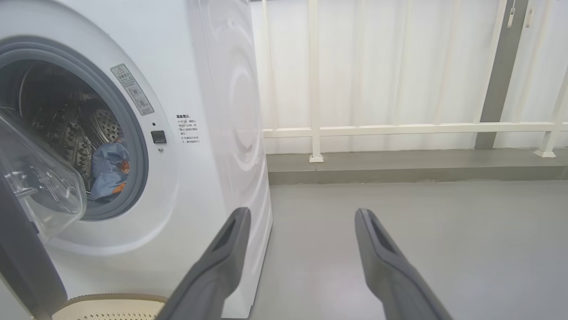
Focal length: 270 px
Question: How far is the surface at (158, 278) from where the picture was taken in inches? Round it. Tell me briefly.
Answer: Roughly 22 inches.

Question: Is the surface at (128, 164) further back in the scene than the surface at (432, 104)? Yes or no?
Answer: No

Question: farther from camera: the surface at (85, 253) than the surface at (208, 199)? Yes or no?
Answer: Yes

